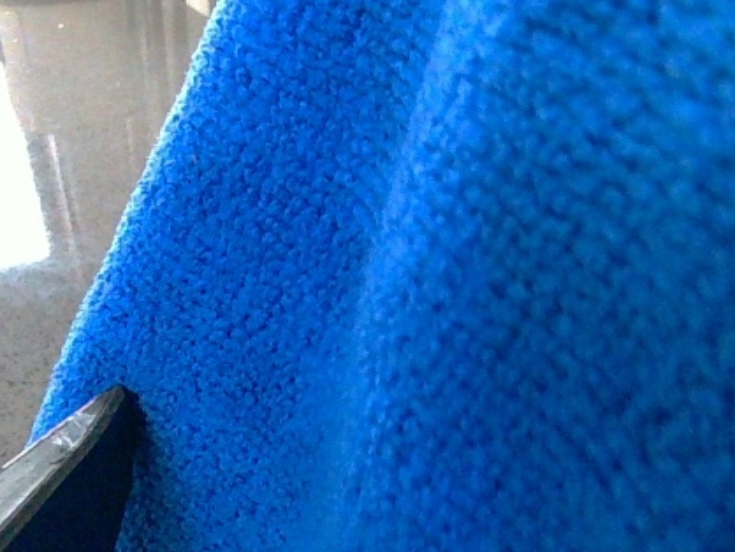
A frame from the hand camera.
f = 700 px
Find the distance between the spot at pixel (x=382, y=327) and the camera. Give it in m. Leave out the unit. 0.070
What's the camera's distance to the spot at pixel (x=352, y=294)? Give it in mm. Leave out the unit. 77
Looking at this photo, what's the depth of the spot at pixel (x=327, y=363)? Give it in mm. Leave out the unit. 79
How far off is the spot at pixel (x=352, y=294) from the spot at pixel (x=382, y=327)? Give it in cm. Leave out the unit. 0.8
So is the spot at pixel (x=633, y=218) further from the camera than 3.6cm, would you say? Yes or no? yes
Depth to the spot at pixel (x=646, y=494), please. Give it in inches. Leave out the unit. 2.3
